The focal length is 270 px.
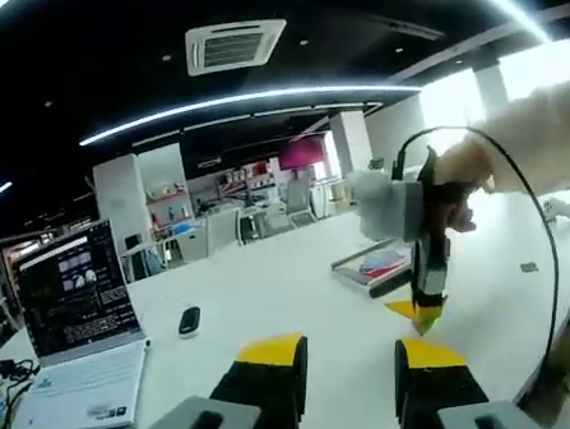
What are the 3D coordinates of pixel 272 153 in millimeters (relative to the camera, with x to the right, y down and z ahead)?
(-258, -1117, 4940)

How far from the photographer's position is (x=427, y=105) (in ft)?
12.890

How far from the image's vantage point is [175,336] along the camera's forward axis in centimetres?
45.7

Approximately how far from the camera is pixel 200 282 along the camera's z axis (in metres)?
0.771

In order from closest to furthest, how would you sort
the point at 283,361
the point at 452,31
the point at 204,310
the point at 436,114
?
the point at 283,361 < the point at 204,310 < the point at 452,31 < the point at 436,114

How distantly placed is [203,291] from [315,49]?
3.091 m

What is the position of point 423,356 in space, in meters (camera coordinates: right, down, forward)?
(0.049, 0.054, 0.080)

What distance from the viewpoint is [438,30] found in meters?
2.351

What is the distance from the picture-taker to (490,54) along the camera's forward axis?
2.498m

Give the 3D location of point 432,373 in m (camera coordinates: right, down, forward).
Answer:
(0.047, 0.055, 0.069)

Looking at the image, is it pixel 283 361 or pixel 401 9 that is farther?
pixel 401 9

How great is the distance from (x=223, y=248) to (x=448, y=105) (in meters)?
3.985

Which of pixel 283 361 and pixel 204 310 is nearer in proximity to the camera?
pixel 283 361

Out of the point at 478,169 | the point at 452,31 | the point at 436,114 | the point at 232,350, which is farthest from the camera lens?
the point at 436,114

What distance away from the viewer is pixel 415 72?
336.7 centimetres

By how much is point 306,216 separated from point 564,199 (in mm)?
2416

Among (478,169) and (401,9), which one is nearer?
(478,169)

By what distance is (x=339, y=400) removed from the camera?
8.72 inches

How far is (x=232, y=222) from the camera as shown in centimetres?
239.0

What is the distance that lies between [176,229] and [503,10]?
495.2cm

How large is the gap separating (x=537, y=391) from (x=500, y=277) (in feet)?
0.795

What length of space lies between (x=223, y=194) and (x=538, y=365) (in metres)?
5.075

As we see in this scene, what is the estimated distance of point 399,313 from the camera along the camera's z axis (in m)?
0.343
